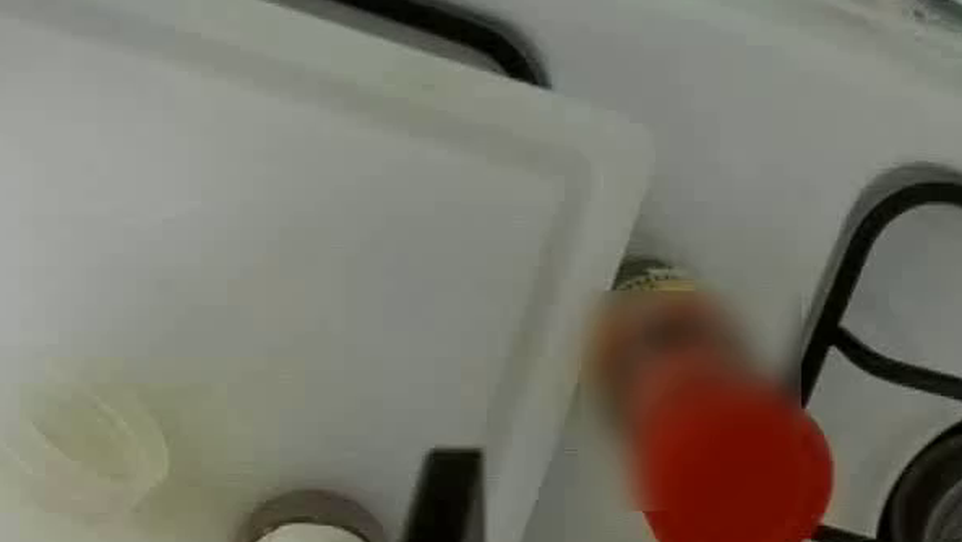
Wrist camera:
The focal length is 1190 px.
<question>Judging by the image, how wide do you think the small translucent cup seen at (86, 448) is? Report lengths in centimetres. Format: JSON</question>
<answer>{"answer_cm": 4}</answer>
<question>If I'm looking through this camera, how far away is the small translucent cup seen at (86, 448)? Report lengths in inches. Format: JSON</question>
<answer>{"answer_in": 12}</answer>
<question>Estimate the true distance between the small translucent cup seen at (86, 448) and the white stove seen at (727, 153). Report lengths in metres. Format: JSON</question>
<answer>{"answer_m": 0.19}</answer>
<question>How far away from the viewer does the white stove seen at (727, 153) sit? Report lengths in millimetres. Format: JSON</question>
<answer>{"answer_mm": 343}</answer>
